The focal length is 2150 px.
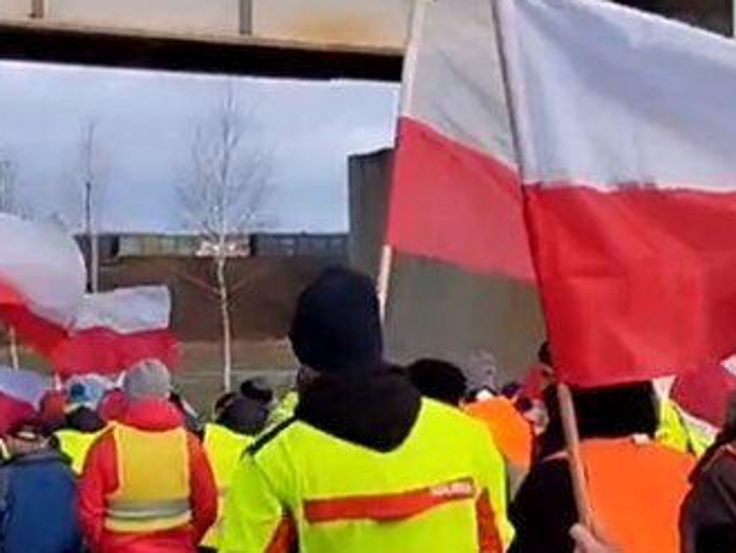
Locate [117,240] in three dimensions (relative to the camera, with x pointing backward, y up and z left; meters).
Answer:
(-74.61, 1.21, 8.58)

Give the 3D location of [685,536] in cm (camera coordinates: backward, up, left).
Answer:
(-381, -46, -57)

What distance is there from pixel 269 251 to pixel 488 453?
6815cm

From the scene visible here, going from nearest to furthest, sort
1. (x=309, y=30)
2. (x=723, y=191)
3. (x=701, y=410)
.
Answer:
(x=723, y=191)
(x=701, y=410)
(x=309, y=30)

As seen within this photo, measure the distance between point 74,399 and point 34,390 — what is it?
1.29m

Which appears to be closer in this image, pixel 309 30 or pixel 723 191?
pixel 723 191

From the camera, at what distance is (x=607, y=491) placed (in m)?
5.98

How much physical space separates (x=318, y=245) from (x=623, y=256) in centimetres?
7093

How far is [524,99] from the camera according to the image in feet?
15.2

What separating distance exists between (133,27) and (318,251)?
181 feet

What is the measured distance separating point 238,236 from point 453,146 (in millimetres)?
50236

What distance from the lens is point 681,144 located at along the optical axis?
4.54 m

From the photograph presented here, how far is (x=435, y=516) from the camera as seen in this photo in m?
5.46

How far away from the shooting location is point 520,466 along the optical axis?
26.4 ft

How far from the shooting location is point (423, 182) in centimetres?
607

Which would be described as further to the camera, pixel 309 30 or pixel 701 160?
pixel 309 30

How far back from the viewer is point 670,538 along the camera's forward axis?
6017mm

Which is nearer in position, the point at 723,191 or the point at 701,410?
the point at 723,191

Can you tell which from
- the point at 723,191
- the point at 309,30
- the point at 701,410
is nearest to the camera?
the point at 723,191

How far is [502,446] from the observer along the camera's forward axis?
8.18m

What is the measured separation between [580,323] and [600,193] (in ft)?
0.96

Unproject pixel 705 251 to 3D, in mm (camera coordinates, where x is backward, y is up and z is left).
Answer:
(-4399, 51, -693)

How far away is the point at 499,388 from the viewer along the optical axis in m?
11.8
